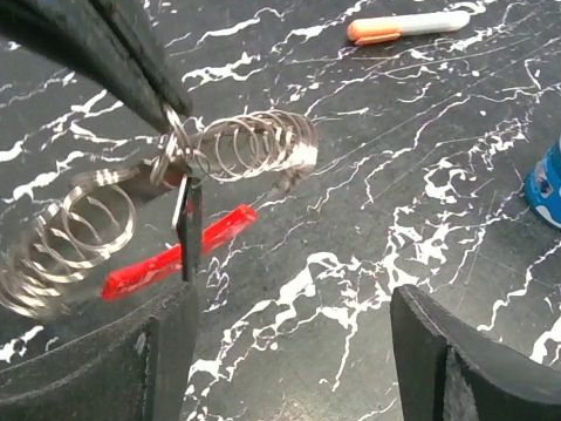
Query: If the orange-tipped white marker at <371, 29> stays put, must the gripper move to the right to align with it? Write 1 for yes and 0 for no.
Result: 1
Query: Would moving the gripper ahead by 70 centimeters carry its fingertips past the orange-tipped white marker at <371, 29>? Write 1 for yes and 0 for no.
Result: 1
